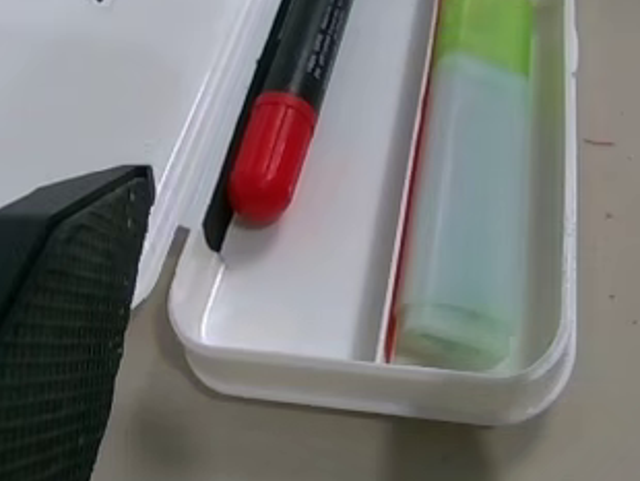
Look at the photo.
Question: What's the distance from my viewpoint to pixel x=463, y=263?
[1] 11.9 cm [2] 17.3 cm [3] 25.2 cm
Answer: 2

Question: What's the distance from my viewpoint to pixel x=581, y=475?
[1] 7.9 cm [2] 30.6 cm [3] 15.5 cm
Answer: 3

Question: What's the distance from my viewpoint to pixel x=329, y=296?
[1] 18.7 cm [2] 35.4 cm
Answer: 1

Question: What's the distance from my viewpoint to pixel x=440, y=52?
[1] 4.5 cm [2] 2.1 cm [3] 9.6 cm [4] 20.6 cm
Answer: 4

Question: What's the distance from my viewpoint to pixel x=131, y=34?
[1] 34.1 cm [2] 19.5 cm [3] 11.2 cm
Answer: 2

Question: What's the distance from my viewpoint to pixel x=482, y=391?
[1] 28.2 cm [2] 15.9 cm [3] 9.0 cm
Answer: 2

